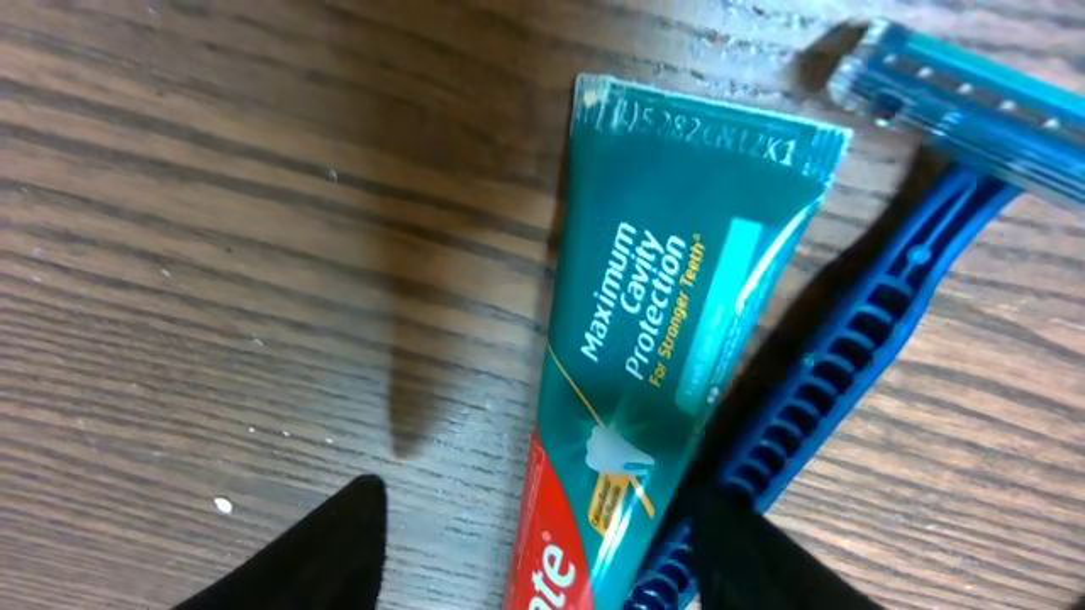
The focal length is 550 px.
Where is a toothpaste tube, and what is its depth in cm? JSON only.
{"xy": [702, 175], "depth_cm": 7.1}
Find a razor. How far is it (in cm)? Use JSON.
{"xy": [1001, 119], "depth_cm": 6.6}
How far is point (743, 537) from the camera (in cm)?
7.3
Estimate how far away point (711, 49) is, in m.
0.073
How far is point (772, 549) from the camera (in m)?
0.068
